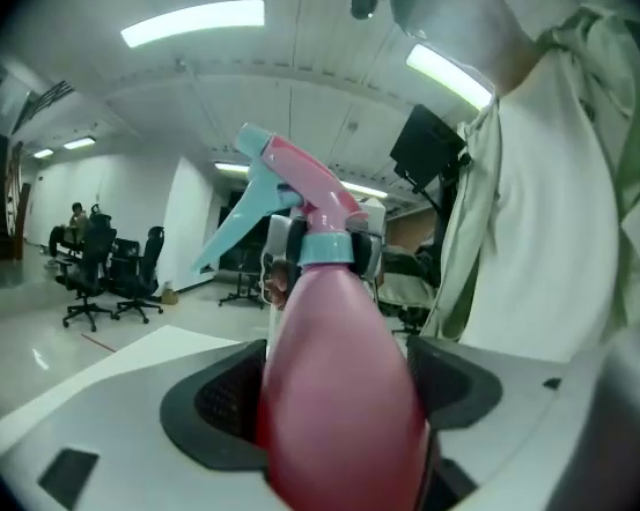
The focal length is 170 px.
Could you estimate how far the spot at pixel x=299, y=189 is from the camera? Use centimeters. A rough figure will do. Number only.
10
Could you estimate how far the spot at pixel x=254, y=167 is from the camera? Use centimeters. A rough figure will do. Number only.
11
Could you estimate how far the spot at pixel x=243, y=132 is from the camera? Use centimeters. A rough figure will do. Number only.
11
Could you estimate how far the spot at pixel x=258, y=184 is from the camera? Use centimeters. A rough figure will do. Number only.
11
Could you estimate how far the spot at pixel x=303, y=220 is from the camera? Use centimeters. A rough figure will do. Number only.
10
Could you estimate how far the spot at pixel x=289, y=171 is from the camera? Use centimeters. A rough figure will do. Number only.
10
